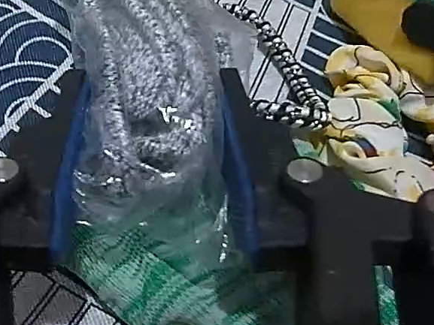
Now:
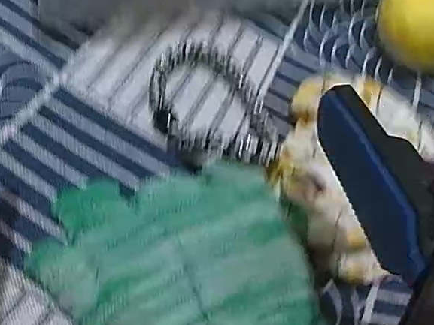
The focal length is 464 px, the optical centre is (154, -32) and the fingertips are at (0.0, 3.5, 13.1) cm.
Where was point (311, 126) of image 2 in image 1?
[352, 89]
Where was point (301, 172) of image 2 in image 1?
[352, 136]
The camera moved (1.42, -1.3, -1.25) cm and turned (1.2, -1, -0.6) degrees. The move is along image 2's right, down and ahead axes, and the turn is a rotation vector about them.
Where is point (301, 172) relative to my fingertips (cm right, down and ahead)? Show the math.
In image 1: (352, 136)
Lens distortion: too large to triangulate
Depth ≈ 14.0 cm
Right of the camera ≈ 5.0 cm
Down from the camera ≈ 6.9 cm
Offset = (right, down, depth) − fingertips = (5.0, 6.9, 14.0) − (0.0, 3.5, 13.1) = (5.0, 3.4, 0.9) cm
Between the fingers? no
